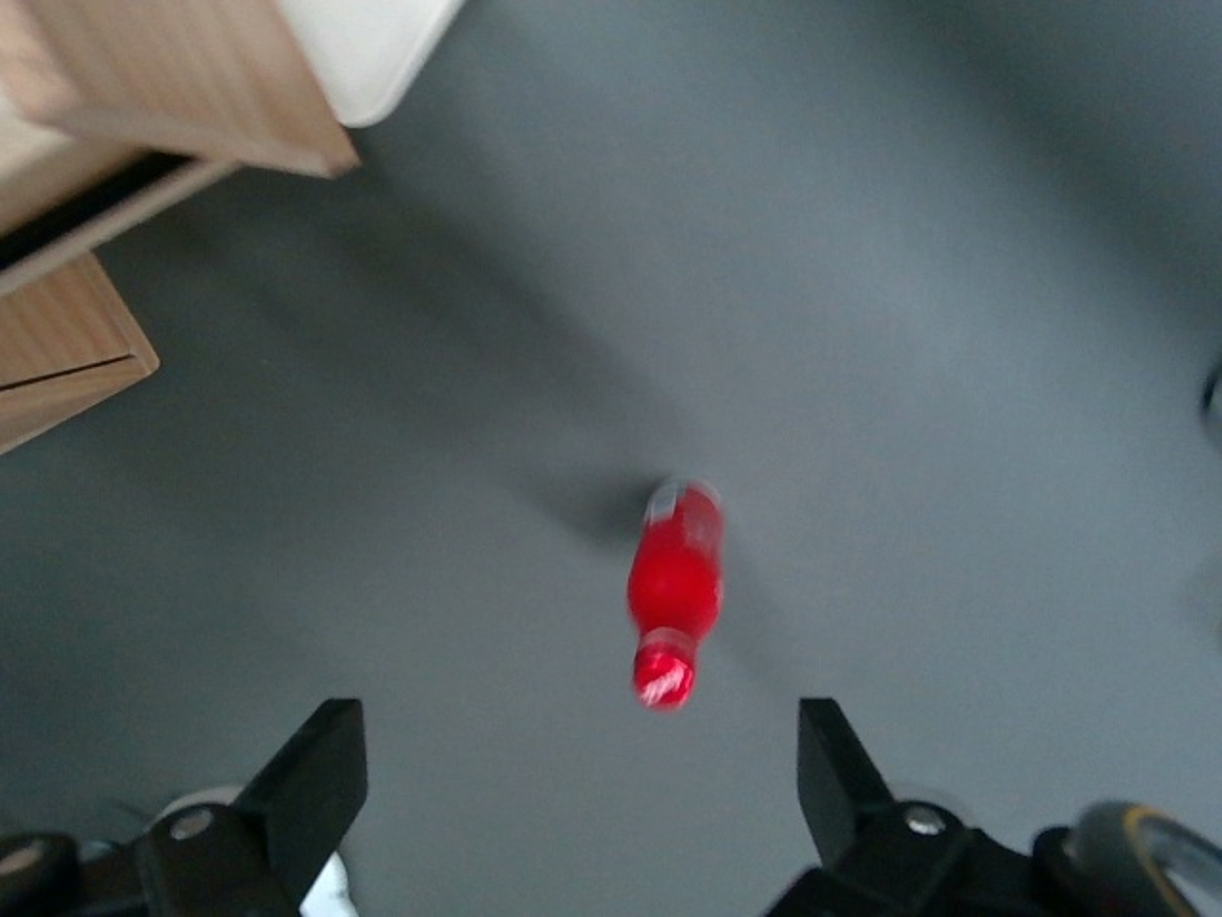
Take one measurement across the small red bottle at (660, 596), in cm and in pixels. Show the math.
True size ≈ 5.1 cm
Opposite edges: (627, 596), (722, 596)
Size in pixels = 722 − 627 = 95 px
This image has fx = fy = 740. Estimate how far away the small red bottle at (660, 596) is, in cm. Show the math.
Depth = focal length × true size ÷ size in pixels = 740 × 5.1 ÷ 95 = 39.7 cm
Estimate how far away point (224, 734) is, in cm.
62.0
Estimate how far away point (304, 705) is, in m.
0.599
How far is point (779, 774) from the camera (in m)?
0.567
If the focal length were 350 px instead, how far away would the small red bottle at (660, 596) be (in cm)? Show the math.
Depth = focal length × true size ÷ size in pixels = 350 × 5.1 ÷ 95 = 18.8 cm
